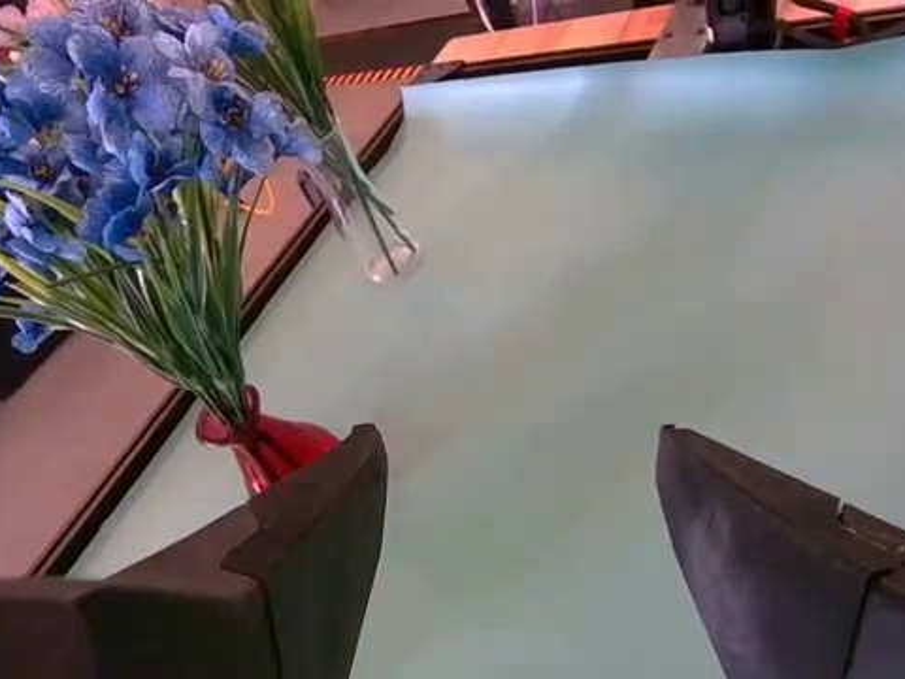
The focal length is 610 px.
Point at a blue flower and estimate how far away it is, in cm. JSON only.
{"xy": [134, 95], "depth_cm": 19.7}
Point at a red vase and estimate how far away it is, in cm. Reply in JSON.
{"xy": [278, 444], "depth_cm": 37.6}
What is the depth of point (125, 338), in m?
0.305
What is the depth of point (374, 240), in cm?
52.9
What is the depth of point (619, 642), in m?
0.299
